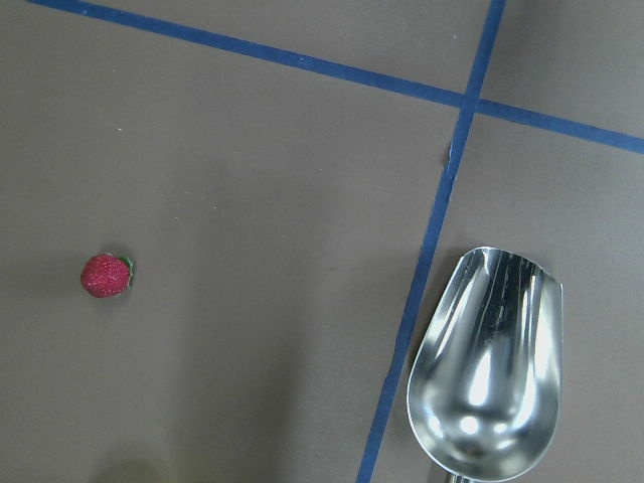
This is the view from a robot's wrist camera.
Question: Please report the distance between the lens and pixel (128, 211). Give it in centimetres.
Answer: 35 cm

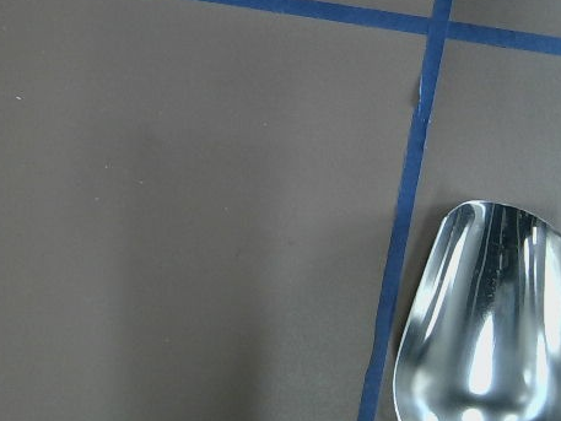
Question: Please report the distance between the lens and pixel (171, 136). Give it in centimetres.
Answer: 34 cm

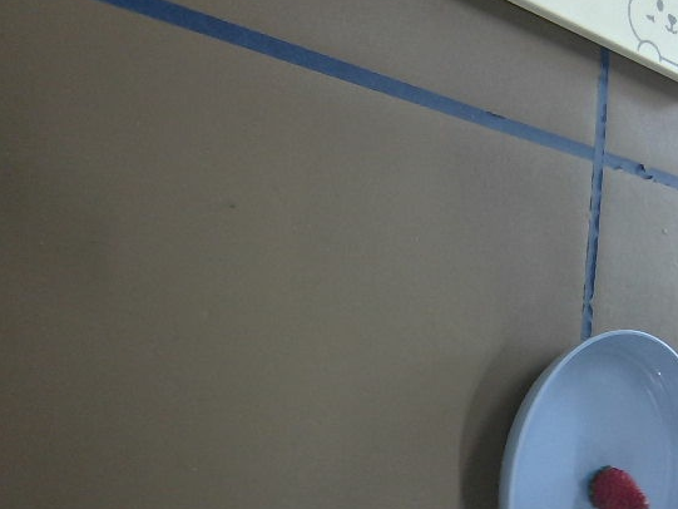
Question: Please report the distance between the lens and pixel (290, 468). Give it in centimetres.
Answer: 29 cm

